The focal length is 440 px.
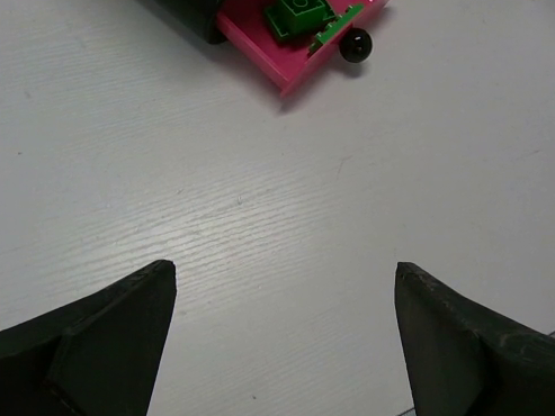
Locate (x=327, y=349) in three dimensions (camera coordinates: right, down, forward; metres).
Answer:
(0.038, 0.109, 0.337)

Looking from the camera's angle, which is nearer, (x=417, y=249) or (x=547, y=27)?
(x=417, y=249)

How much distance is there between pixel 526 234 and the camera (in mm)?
398

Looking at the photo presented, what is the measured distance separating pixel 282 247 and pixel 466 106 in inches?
9.50

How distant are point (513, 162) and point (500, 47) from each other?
0.447 ft

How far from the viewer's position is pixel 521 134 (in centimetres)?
43.4

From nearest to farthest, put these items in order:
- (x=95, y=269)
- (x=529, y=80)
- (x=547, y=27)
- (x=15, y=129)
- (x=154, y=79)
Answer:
(x=95, y=269) → (x=15, y=129) → (x=154, y=79) → (x=529, y=80) → (x=547, y=27)

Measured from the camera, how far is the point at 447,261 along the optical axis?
376 mm

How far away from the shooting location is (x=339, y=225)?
372 millimetres

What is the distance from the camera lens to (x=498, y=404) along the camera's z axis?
2.68 inches

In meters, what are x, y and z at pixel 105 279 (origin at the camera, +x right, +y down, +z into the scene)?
(-0.127, 0.053, 0.329)

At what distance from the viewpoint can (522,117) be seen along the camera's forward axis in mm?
441

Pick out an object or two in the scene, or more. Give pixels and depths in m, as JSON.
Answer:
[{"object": "green legos", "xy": [300, 11], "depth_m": 0.390}]

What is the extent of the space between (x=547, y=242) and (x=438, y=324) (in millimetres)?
371

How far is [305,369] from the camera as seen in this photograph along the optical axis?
12.97 inches

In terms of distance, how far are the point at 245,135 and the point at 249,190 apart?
0.167 feet

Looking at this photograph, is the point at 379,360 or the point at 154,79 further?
the point at 154,79

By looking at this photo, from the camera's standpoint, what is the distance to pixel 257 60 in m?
0.377
